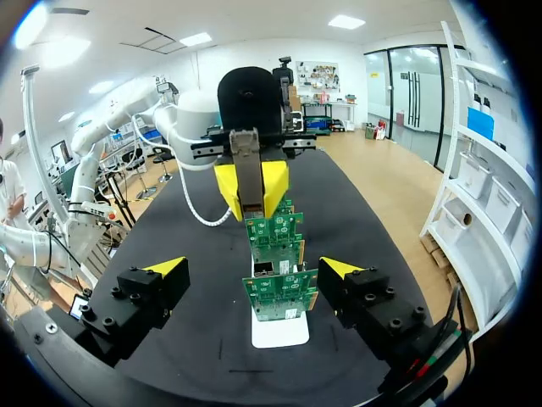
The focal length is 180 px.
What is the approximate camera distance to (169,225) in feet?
1.455

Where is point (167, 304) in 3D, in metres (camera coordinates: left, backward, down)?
(0.048, -0.072, 0.056)

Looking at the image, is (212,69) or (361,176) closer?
(361,176)

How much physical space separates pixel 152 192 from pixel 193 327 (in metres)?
2.708

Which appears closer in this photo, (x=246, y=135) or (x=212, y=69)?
(x=246, y=135)

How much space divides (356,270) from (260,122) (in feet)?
0.537

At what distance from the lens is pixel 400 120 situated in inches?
109.69

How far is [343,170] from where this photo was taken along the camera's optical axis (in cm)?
216.0

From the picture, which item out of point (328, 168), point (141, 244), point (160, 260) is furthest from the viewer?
point (328, 168)

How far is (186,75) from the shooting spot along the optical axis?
10.780ft

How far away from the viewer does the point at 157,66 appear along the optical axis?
3046 mm

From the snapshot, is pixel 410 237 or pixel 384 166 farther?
pixel 384 166

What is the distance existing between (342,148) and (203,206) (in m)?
2.949

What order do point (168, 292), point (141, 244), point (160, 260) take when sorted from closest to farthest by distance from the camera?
1. point (168, 292)
2. point (160, 260)
3. point (141, 244)

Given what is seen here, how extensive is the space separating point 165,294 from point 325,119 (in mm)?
4205

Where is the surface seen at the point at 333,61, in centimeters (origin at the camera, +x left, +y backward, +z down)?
(-173.1, -305.3, -322.6)

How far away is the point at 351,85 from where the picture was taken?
3331 mm

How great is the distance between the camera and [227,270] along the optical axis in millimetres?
308

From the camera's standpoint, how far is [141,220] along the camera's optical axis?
474mm

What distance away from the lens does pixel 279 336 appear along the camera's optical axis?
0.194m

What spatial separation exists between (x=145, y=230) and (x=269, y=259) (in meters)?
0.395

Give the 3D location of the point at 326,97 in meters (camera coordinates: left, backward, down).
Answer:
(-1.550, -3.495, -2.351)

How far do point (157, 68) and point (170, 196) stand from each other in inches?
185.08
